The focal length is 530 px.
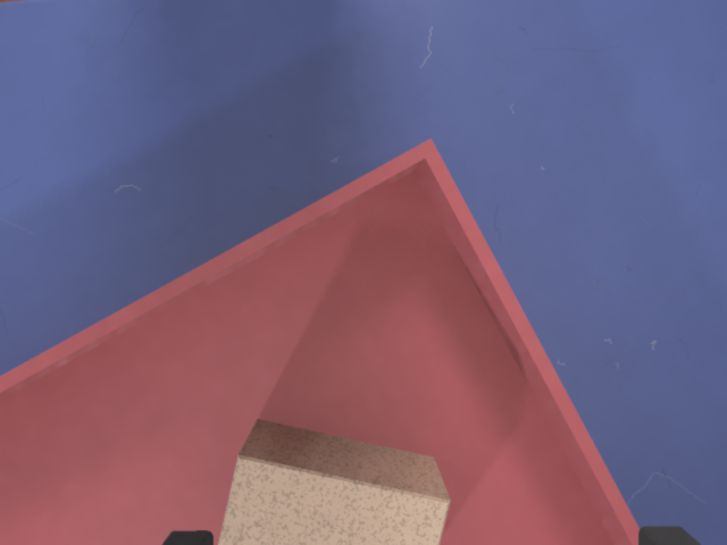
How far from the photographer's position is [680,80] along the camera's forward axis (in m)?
0.21

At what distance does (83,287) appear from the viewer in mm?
207

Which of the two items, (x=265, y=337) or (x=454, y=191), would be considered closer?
(x=454, y=191)

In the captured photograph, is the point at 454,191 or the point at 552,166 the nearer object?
the point at 454,191

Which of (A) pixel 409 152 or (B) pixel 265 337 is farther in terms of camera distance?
(B) pixel 265 337

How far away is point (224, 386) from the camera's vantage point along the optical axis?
0.21 meters

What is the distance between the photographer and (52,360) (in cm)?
17.2

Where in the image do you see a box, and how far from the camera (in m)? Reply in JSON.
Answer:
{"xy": [331, 492], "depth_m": 0.172}

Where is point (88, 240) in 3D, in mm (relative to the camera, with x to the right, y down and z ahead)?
(-107, -13, 206)

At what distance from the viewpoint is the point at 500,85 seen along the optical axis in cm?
20.6

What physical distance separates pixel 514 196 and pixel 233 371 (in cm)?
12.9

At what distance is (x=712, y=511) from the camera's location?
217 mm

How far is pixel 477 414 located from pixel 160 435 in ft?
0.41

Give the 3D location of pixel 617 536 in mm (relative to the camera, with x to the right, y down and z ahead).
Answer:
(95, 99, 198)

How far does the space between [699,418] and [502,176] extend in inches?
4.99

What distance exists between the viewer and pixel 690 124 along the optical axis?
0.684 ft

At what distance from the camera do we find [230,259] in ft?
0.56

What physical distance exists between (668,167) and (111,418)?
23.9 cm
